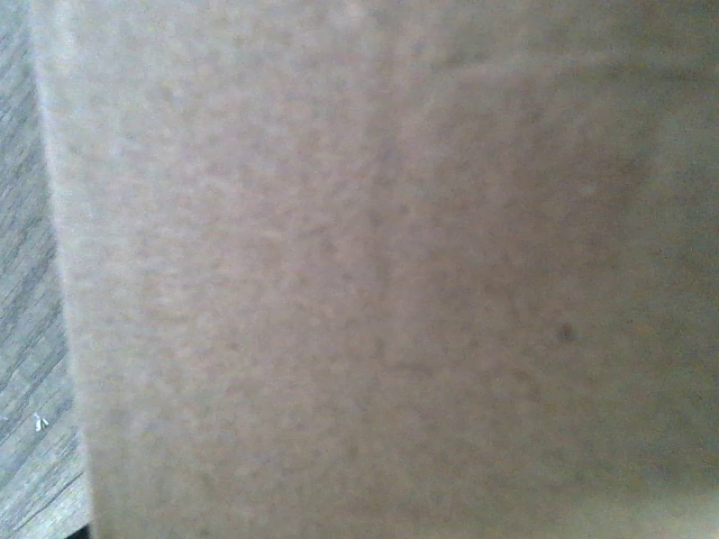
Could you estimate how far pixel 9,418 is from the camera? Reply in plain English. It's roughly 152 millimeters from the lens.
So how far is pixel 5,331 from pixel 44,484? Reply in plain English. ~57 millimeters
please estimate depth for pixel 19,96
Reply in plain English. Approximately 126 millimeters.
From where this photo was taken, how far away is pixel 34,189? Reply in plain English. Estimated at 132 millimeters.
